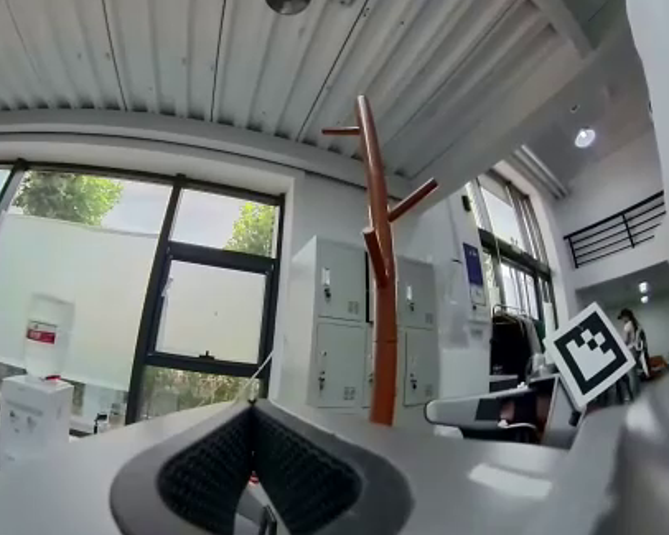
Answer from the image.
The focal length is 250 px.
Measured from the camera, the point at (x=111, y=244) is 139.2 centimetres away.
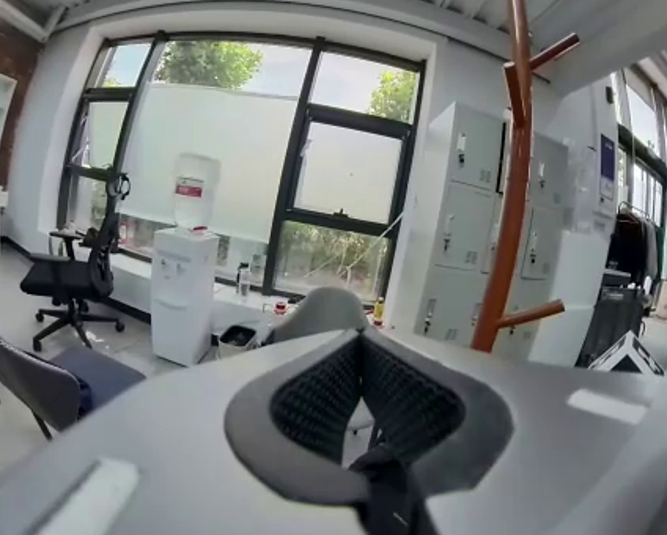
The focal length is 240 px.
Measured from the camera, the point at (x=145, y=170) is 176.2 centimetres away.
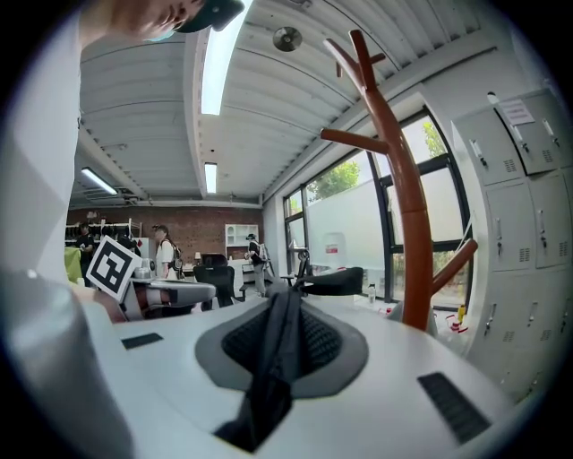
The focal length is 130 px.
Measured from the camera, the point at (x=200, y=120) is 132.9 centimetres away.
